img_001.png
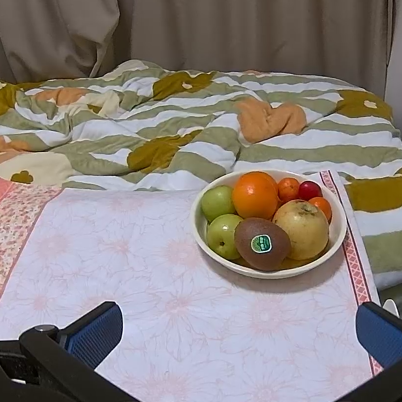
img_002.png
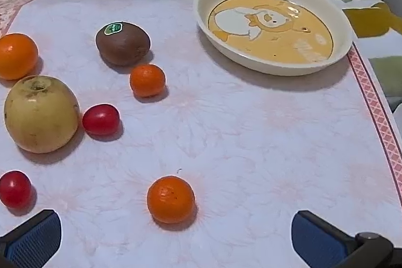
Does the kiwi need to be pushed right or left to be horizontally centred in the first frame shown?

left

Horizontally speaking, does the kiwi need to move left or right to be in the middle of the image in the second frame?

right

